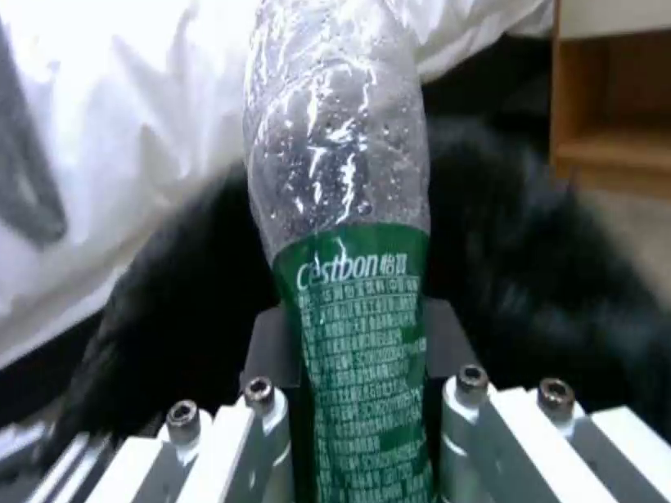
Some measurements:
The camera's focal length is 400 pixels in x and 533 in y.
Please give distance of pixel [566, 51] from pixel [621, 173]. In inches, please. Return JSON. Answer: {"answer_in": 9.8}
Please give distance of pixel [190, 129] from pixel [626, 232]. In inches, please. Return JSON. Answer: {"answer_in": 33.7}
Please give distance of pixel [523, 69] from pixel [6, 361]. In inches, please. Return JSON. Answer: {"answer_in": 44.3}
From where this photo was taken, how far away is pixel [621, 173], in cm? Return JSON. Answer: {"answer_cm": 94.7}
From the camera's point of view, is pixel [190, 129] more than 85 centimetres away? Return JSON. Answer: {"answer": false}
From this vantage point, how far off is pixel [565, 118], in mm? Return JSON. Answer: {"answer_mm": 1036}
